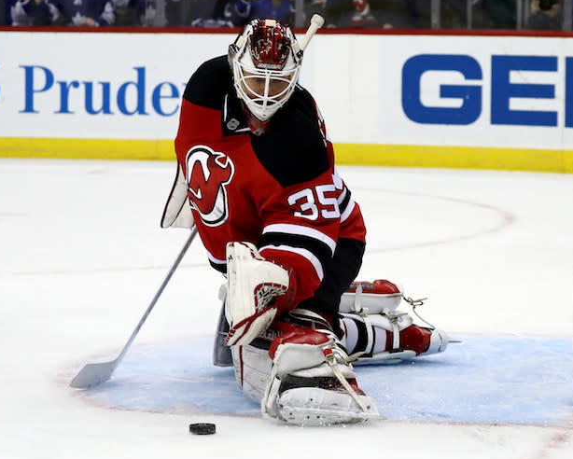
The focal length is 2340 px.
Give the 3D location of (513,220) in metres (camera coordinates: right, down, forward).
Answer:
(1.01, -0.04, 10.37)

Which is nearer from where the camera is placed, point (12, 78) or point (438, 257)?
point (438, 257)

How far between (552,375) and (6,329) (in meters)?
1.51

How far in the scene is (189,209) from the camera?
16.7 ft

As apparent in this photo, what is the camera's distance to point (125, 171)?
14468 mm

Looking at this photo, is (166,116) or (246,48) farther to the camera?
(166,116)

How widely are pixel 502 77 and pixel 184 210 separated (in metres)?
9.55

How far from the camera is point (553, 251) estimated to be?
864 cm

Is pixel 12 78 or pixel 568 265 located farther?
pixel 12 78

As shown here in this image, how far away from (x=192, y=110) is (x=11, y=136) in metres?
11.4

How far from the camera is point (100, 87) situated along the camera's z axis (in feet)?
51.8

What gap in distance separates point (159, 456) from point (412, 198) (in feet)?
27.1

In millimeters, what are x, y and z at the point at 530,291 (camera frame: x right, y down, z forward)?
(735, 187, 7044)

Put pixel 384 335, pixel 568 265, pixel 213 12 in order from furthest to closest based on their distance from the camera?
pixel 213 12, pixel 568 265, pixel 384 335

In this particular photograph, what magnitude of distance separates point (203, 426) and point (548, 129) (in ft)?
34.8

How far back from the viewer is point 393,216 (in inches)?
416

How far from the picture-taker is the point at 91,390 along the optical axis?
15.4 feet

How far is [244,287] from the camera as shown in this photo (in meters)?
4.15

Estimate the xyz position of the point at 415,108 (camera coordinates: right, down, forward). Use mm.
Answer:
(826, -772, 14939)

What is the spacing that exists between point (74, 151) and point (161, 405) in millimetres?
11556

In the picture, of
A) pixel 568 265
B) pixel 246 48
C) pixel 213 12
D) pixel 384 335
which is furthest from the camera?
pixel 213 12

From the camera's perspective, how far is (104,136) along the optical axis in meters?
15.8

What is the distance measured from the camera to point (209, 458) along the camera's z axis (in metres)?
3.78
